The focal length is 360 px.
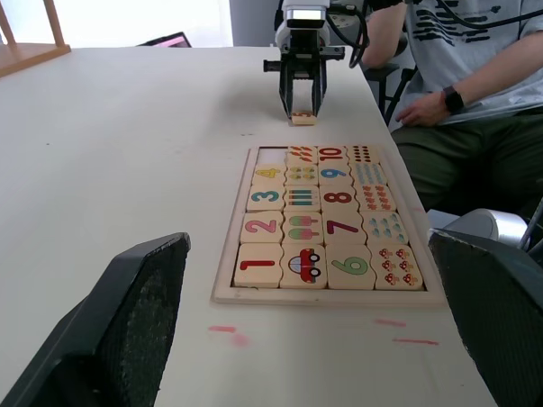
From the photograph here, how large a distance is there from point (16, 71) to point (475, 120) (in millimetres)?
1012

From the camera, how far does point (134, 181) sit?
31.4 centimetres

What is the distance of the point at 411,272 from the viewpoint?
0.698ft

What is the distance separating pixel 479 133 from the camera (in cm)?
88.5

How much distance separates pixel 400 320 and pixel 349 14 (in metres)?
0.360

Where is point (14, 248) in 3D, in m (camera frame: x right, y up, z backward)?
(-0.176, -0.031, -0.244)

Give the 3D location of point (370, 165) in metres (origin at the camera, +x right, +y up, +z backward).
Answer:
(0.089, 0.035, -0.320)

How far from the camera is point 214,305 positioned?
0.659ft

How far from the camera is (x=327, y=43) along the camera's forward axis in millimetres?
413

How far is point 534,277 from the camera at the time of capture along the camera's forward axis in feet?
0.219

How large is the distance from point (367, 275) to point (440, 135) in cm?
82.4

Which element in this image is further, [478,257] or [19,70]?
[19,70]

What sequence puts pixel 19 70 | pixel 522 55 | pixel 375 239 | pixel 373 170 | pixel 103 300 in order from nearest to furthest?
pixel 103 300 < pixel 375 239 < pixel 373 170 < pixel 19 70 < pixel 522 55

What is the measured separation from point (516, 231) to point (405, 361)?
0.304 m

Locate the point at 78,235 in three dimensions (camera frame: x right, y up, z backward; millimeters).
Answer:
(-137, -23, -253)

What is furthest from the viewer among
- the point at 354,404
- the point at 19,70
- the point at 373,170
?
the point at 19,70

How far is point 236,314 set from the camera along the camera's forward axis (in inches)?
7.70

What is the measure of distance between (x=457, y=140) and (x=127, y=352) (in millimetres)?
989

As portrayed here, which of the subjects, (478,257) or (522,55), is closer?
(478,257)

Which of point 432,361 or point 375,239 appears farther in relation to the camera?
point 375,239

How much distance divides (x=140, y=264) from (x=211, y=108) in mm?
411

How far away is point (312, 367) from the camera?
170 millimetres

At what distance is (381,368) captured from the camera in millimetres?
169
